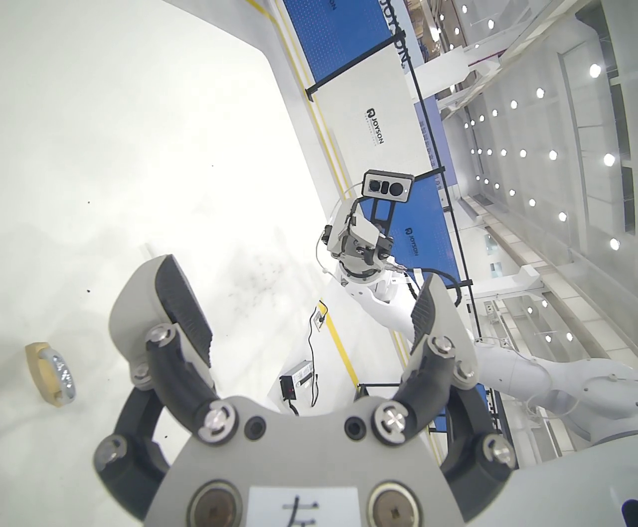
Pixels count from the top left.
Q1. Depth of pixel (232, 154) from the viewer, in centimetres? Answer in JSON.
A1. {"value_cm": 39.3}

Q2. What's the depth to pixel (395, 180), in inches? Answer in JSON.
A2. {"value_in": 12.8}

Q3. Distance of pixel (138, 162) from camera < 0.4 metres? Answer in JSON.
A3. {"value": true}

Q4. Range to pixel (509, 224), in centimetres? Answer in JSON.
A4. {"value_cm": 635.8}

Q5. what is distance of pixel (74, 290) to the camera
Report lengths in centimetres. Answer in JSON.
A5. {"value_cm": 18.7}

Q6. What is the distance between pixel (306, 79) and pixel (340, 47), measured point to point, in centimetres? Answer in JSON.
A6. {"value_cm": 46.8}

